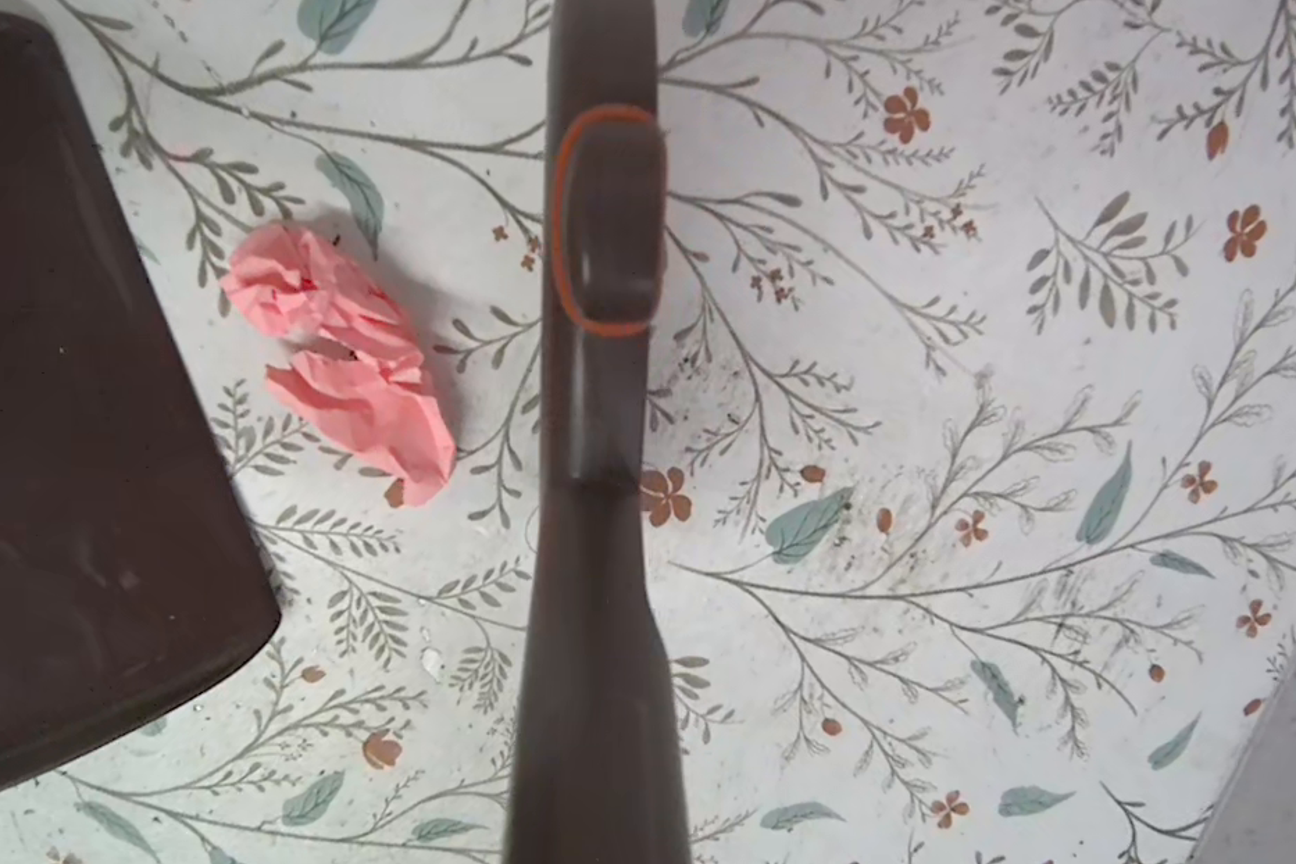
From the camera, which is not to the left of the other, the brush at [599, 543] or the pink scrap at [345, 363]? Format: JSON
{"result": "the brush"}

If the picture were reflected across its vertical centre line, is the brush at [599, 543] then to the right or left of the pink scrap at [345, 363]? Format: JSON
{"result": "left"}

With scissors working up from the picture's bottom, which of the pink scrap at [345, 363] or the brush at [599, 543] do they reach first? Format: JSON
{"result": "the brush"}

